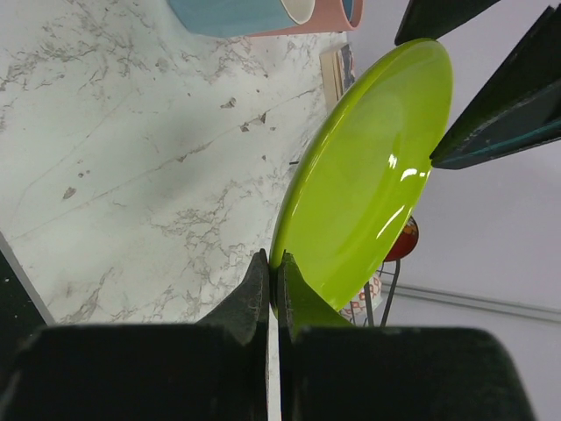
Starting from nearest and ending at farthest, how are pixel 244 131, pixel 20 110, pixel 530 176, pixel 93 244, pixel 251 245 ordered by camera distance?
pixel 20 110 < pixel 93 244 < pixel 244 131 < pixel 251 245 < pixel 530 176

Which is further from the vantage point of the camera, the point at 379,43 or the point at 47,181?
the point at 379,43

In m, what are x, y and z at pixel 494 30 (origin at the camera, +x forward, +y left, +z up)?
(0.596, -0.380, 0.318)

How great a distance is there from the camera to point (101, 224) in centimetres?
25.9

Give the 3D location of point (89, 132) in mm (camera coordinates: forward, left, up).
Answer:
(246, 137, 57)

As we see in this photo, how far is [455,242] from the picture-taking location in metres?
0.802

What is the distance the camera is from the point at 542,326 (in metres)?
0.749

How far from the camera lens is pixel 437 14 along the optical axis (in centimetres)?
15.7

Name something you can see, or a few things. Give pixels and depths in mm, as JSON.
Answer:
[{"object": "pink cup", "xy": [326, 16], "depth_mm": 332}, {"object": "grey-blue cup", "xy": [237, 13], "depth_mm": 276}]

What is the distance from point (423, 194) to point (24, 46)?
0.761 metres

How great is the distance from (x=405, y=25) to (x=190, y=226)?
0.258 metres

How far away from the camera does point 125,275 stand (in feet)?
0.923

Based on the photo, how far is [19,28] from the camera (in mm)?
204

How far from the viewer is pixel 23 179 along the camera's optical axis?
0.693 ft

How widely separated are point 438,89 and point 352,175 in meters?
0.062

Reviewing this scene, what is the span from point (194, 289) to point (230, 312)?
28.9 cm

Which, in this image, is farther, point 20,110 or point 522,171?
point 522,171

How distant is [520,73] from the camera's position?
0.091 m
